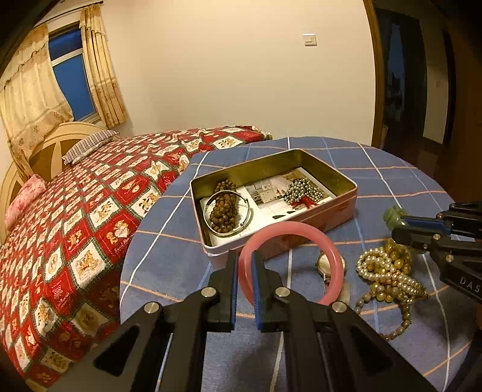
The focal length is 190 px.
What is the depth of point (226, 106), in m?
1.496
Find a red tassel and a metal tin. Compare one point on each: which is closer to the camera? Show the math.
Red tassel: at (305, 200), depth ≈ 25.2 cm
Metal tin: at (330, 214), depth ≈ 19.7 cm
Comparison: 19.7 < 25.2
Closer to the camera: metal tin
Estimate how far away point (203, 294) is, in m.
0.076
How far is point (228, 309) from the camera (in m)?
0.072
